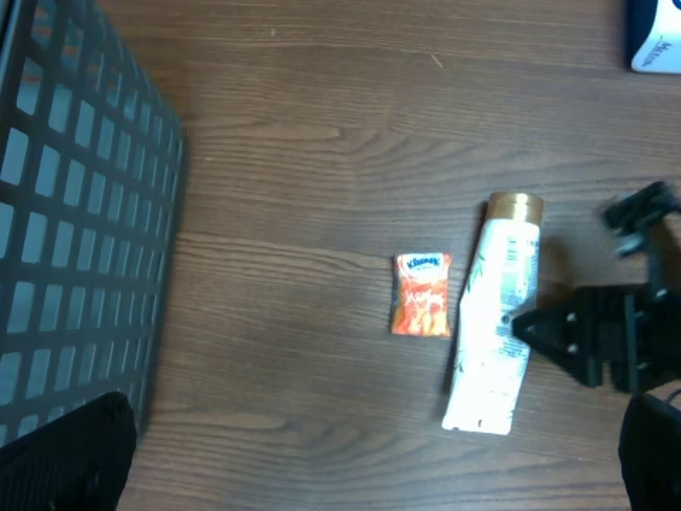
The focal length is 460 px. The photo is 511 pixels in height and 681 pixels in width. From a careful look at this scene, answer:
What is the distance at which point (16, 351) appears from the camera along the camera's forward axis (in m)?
0.25

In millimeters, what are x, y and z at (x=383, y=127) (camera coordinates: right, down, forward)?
(44, -128, 458)

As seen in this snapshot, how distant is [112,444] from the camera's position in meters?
0.09

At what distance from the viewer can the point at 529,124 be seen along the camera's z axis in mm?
441

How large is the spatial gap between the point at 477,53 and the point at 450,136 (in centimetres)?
9.3

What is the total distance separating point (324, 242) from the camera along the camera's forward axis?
1.472 feet

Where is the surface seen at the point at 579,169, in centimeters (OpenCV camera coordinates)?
(23.1, -8.3, 43.0)

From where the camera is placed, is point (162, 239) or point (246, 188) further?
point (246, 188)

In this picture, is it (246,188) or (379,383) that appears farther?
(246,188)

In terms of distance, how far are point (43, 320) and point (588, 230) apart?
434mm

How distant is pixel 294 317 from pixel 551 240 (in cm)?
25.4

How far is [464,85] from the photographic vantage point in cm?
45.4

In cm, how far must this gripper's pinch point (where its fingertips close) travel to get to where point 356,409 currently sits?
34.7

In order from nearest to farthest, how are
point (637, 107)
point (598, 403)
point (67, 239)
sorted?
point (67, 239) < point (598, 403) < point (637, 107)

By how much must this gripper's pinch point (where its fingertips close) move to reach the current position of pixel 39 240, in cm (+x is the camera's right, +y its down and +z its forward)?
(-16.6, -4.2, 16.1)

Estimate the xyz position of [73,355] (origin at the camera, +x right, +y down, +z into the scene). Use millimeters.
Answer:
(-170, 64, 304)

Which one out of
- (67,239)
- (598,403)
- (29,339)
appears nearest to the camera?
(29,339)

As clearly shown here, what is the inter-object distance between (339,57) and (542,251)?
0.28m

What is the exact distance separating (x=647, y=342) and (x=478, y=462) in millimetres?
196

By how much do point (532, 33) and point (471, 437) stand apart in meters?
0.40

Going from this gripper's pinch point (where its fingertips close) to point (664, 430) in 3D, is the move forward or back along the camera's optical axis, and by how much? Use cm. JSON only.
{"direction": "back", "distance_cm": 2.2}

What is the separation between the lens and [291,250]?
0.45m

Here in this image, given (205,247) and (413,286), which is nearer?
(413,286)

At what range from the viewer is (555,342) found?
333 mm

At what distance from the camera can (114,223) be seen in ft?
1.11

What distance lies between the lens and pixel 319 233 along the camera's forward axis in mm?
450

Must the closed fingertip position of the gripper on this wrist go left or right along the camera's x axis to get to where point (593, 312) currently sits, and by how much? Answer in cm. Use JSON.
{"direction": "right", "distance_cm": 16.0}
